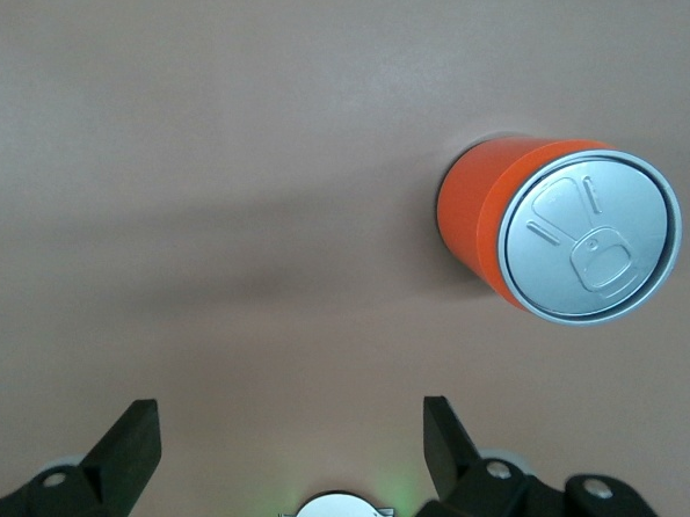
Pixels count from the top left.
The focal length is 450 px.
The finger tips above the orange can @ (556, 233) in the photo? No.
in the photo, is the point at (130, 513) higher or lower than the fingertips The point at (130, 513) is lower in the photo.
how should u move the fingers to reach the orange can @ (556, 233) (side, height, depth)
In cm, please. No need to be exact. Estimate: 22 centimetres right, 4 centimetres up and 24 centimetres forward.
